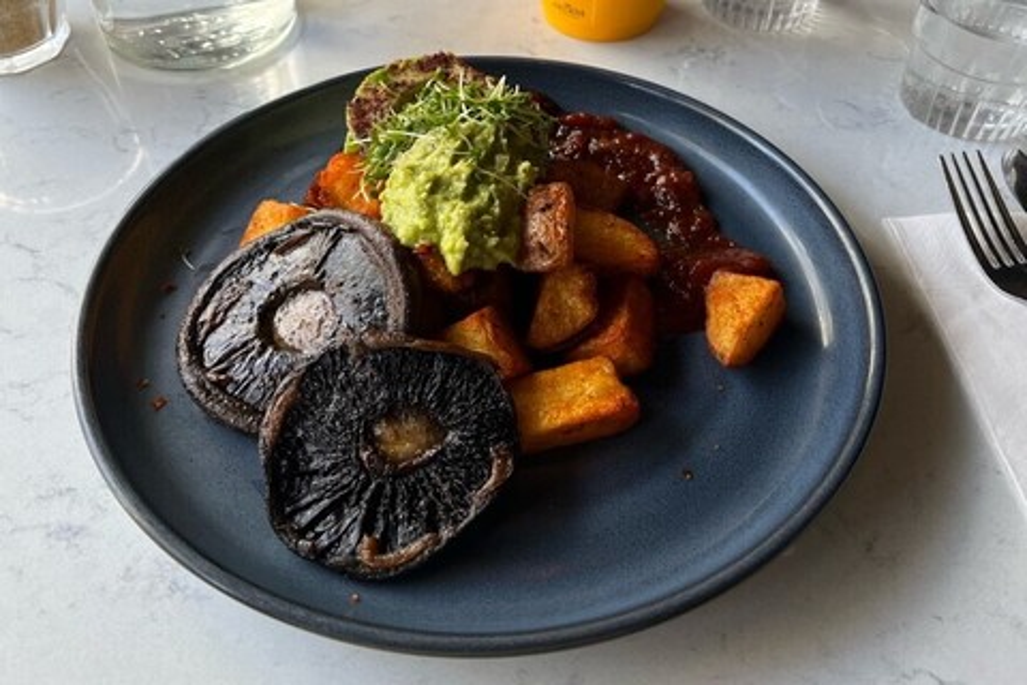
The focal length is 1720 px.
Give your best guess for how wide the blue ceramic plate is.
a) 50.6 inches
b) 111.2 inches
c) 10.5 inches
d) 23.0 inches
c) 10.5 inches

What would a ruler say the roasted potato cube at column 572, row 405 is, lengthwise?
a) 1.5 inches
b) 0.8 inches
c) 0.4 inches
a) 1.5 inches

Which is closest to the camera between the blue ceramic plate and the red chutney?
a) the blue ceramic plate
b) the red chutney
a) the blue ceramic plate

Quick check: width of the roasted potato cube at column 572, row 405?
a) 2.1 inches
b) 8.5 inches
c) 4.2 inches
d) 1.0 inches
d) 1.0 inches

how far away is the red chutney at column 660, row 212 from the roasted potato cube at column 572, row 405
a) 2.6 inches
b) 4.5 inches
b) 4.5 inches

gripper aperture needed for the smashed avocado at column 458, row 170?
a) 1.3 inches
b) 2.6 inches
b) 2.6 inches

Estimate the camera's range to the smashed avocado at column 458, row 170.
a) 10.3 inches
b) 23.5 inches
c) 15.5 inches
b) 23.5 inches

